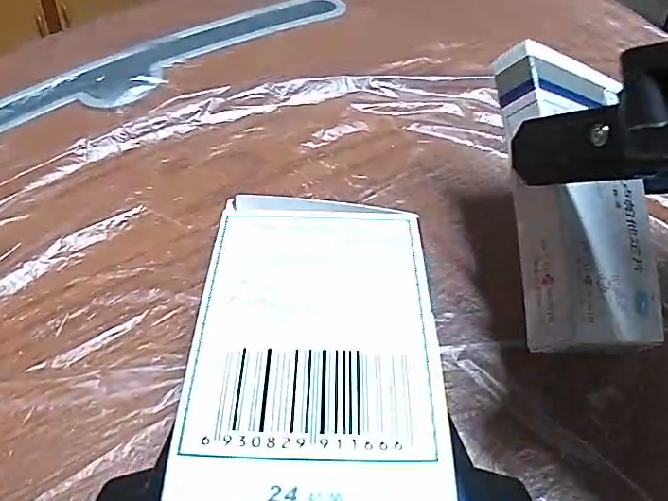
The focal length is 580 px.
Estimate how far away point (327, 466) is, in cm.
9.5
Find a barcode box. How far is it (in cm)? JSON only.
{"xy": [307, 483], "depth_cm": 9.3}
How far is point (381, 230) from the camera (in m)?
0.132
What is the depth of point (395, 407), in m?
0.103
